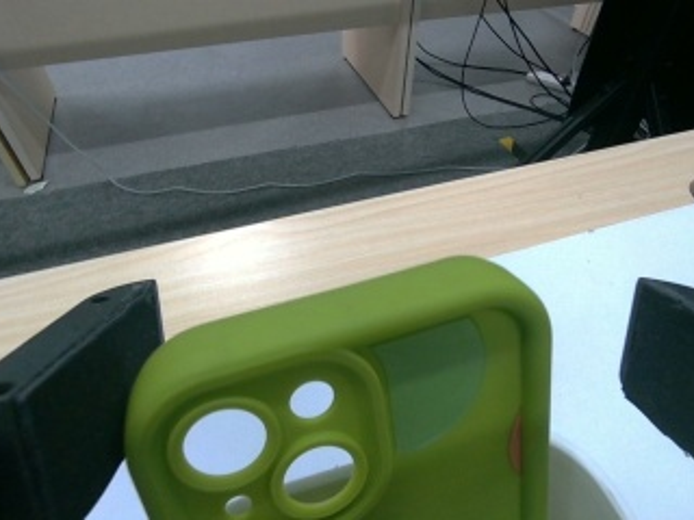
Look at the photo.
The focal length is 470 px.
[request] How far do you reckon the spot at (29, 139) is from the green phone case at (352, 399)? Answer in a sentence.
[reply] The spot at (29, 139) and the green phone case at (352, 399) sit about 168.0 centimetres from each other.
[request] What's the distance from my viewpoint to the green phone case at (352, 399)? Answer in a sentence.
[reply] The green phone case at (352, 399) sits 7.9 centimetres from the camera.
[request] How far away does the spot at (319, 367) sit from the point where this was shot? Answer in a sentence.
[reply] Relative to the camera, the spot at (319, 367) sits at a depth of 6.9 centimetres.
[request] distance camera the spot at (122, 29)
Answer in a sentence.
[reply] From the viewpoint of this photo, the spot at (122, 29) is 122.6 centimetres away.
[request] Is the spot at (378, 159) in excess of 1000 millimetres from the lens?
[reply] yes
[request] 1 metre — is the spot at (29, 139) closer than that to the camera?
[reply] no
